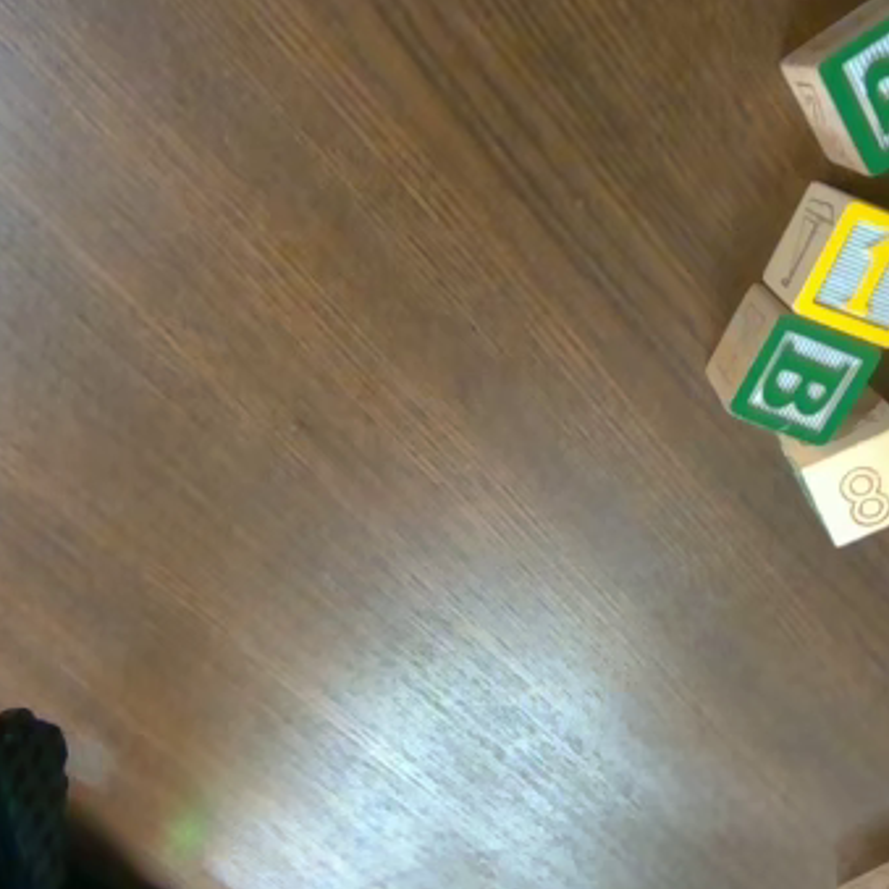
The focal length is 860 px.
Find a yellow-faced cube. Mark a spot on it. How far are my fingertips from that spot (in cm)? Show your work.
Where the fingertips would meet: pixel (473, 754), depth ≈ 9.5 cm
Yellow-faced cube: pixel (856, 266), depth ≈ 20.8 cm
Ahead = object depth - fingertip depth = 20.8 - 9.5 = 11.3 cm
Right of the fingertips ≈ 9.3 cm
Down from the fingertips ≈ -8.0 cm
Distance = √(ahead² + right² + down²) = √(11.3² + 9.3² + (-8.0)²) = 16.7 cm
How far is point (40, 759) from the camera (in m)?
0.085
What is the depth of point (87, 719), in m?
0.329
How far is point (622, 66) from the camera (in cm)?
21.9
